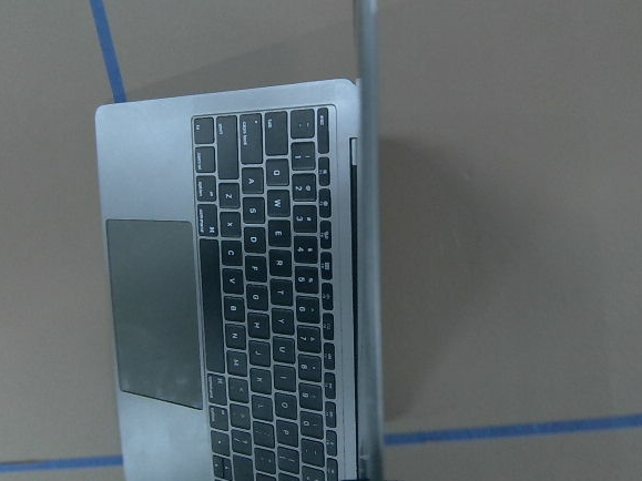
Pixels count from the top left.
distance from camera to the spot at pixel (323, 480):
29.8 centimeters
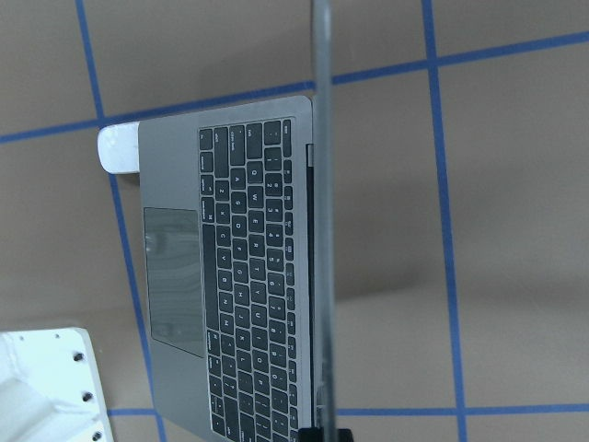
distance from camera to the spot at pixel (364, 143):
47.5 centimeters
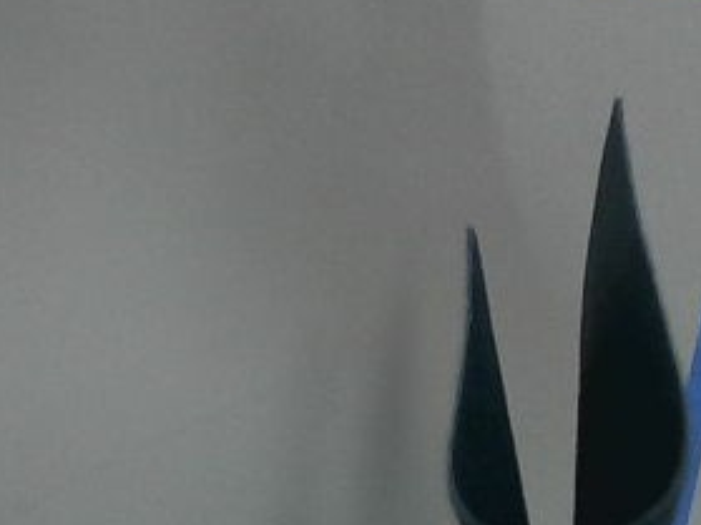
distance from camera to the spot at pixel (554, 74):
34.2 centimeters
